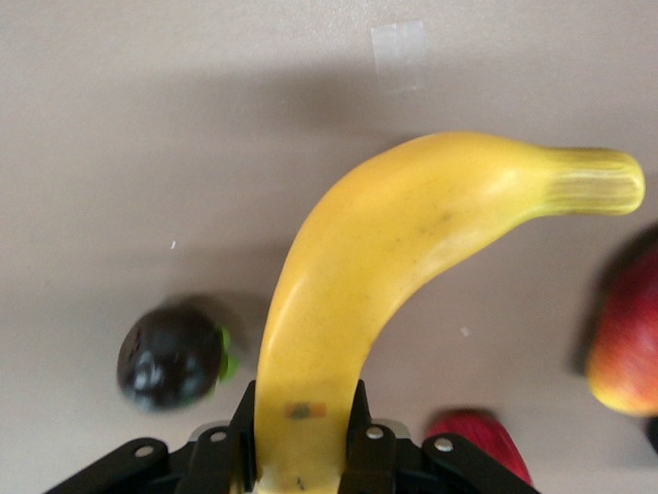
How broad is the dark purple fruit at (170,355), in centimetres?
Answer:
Best guess: 5.7cm.
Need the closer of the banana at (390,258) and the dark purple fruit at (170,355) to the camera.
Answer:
The banana is nearer the lens.
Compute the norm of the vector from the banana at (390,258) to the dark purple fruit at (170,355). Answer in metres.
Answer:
roughly 0.157m
